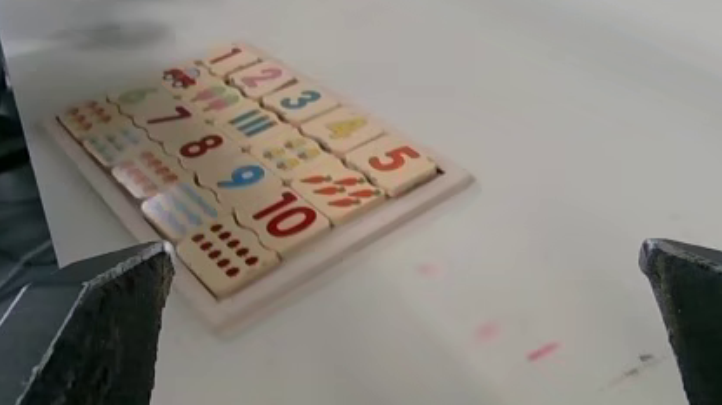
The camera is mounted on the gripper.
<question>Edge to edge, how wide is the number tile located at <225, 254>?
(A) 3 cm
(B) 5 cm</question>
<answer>A</answer>
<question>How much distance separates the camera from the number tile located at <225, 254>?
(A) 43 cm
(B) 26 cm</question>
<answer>B</answer>
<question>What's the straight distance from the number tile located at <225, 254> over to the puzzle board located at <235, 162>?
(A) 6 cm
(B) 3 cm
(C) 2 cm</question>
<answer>A</answer>
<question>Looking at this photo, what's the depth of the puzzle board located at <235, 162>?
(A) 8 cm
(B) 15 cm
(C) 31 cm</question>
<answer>C</answer>
